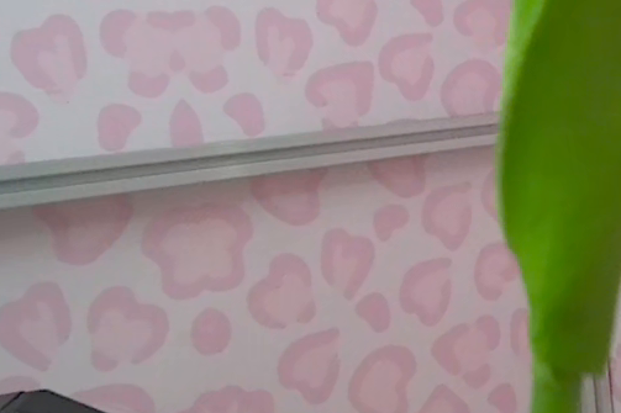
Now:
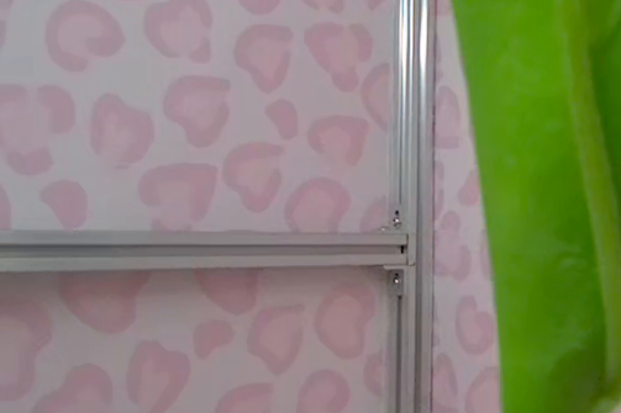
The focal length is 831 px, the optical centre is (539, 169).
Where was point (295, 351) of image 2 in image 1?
[467, 227]
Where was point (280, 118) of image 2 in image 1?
[426, 7]
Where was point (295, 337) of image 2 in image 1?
[465, 213]
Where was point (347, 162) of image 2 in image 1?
[495, 40]
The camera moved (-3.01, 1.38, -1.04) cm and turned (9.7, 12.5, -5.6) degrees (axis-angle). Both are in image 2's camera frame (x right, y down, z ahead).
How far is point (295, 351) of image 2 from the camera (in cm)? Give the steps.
Match in image 1: (467, 227)
Lens distortion: small, but non-square pixels can throw off triangulation
Depth ~ 80.1 cm
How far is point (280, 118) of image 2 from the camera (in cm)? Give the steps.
Match in image 1: (426, 7)
Lens distortion: small, but non-square pixels can throw off triangulation
Depth ~ 80.4 cm
